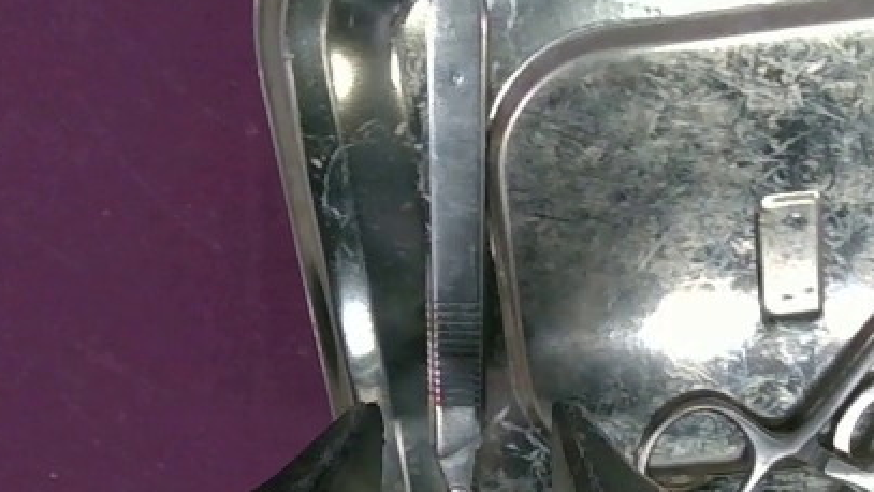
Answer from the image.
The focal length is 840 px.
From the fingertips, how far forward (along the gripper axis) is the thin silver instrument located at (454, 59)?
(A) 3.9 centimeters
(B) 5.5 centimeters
B
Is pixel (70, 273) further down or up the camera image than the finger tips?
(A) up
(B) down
A
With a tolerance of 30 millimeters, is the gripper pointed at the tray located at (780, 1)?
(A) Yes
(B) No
B
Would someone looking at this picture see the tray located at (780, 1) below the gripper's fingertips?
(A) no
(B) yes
A
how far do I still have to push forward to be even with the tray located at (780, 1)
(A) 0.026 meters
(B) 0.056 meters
B
